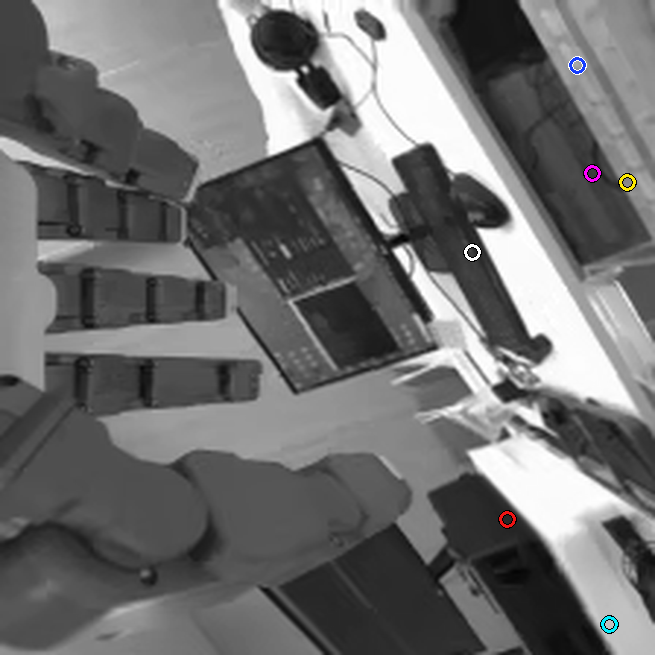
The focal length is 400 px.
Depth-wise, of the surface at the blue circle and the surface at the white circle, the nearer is the surface at the blue circle.
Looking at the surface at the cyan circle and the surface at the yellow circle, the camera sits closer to the surface at the yellow circle.
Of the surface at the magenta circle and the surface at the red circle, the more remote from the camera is the surface at the magenta circle.
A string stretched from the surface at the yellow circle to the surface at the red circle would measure 92 cm.
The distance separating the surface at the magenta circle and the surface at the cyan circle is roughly 145 cm.
